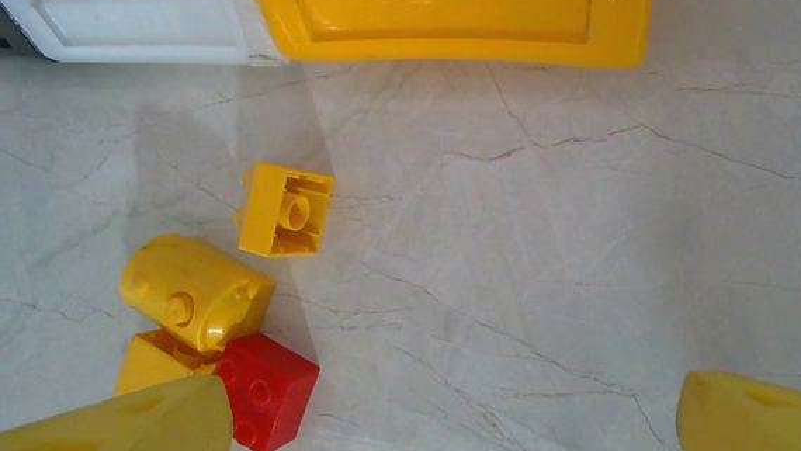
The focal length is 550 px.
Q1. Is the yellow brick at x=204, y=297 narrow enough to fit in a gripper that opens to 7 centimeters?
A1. yes

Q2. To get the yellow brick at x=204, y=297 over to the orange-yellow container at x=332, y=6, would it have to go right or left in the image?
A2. right

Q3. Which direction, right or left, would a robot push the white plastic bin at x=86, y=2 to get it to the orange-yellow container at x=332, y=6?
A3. right

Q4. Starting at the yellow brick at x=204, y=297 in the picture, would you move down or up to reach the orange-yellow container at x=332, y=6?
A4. up

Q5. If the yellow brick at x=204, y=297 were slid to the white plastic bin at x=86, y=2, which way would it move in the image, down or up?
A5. up

